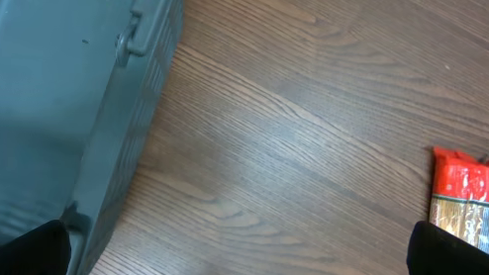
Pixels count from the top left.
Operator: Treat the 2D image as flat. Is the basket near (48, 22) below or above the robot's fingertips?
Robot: above
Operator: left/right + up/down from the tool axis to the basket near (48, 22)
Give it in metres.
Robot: 0.24 meters to the left and 0.01 meters up
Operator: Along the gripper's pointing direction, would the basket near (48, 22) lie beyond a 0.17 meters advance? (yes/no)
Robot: yes
